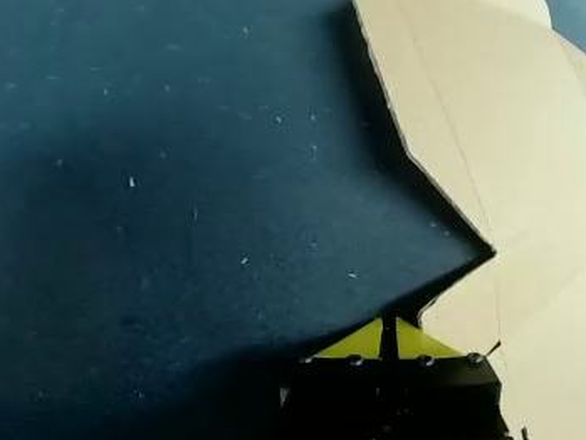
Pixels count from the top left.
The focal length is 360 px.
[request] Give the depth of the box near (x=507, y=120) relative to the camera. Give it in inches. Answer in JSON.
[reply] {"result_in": 5.6}
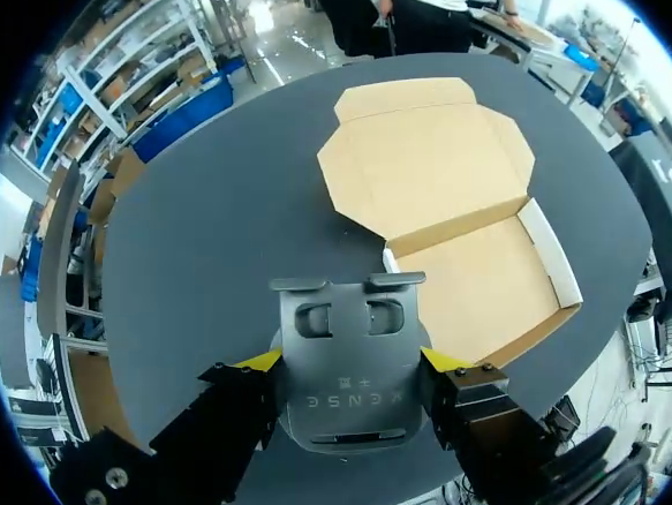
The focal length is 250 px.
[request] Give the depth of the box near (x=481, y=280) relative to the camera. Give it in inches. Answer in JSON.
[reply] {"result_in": 9.2}
